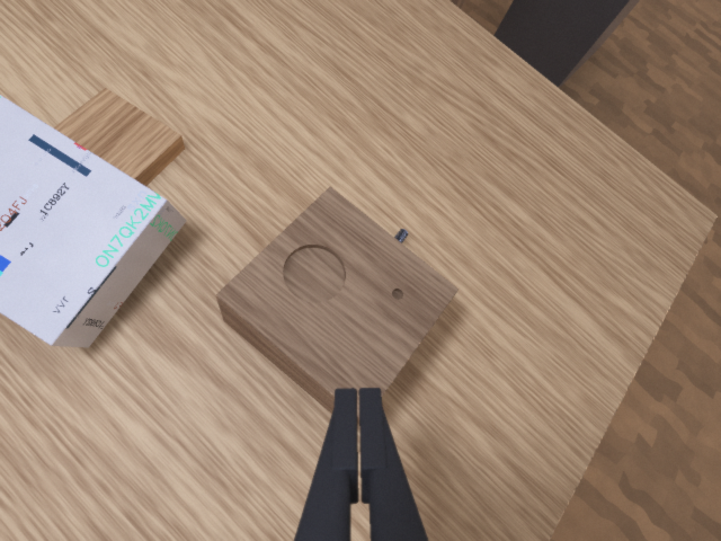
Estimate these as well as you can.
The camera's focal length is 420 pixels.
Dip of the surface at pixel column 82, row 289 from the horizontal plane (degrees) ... 12
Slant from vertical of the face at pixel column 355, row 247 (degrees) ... 90
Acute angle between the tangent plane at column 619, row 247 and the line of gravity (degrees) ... 90
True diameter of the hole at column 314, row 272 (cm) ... 4
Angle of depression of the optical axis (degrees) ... 65
